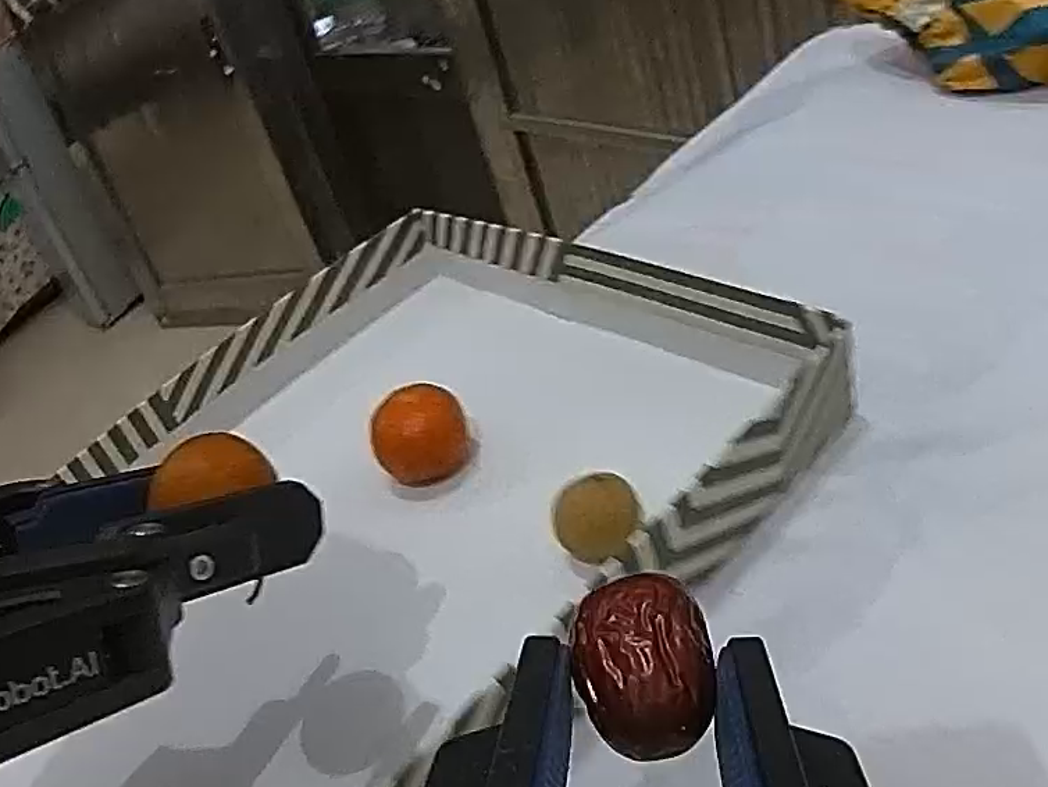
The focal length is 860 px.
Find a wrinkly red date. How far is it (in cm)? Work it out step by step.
Pixel: (637, 631)
Endpoints: (624, 577), (661, 759)
Size in pixels = sqrt((661 - 624)^2 + (759 - 577)^2) = 186 px
True size ≈ 2.7 cm
Depth = focal length * true size / size in pixels = 860 * 2.7 / 186 = 12.5 cm
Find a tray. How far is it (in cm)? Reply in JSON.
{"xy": [306, 714], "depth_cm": 23.0}
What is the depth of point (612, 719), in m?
0.12
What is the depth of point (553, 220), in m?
1.29
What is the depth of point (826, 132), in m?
0.44
